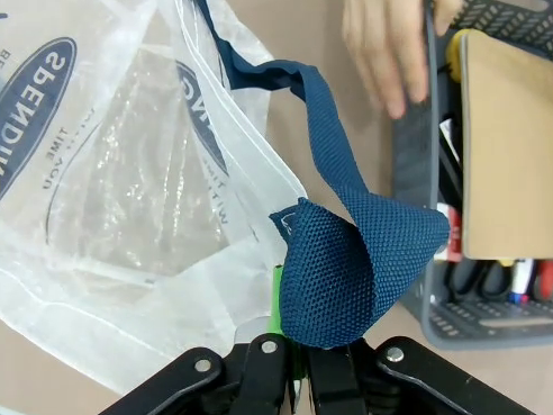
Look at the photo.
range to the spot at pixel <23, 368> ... 0.35 meters
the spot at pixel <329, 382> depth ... 0.09 meters
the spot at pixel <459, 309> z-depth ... 0.34 meters
